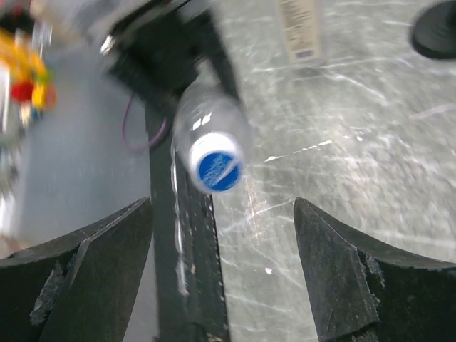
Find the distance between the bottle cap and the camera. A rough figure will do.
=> 154mm.
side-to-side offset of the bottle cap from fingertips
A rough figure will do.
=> 4mm left, more or less.
